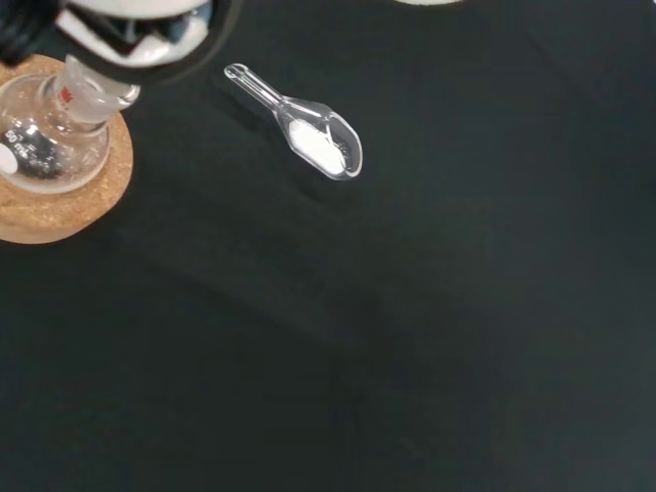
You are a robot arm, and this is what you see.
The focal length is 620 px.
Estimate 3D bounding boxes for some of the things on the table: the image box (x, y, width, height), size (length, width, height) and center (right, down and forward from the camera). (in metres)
- clear plastic scoop: [224, 64, 139, 116]; [0.102, 0.026, 0.023]; [-0.018, -0.076, 0.389] m

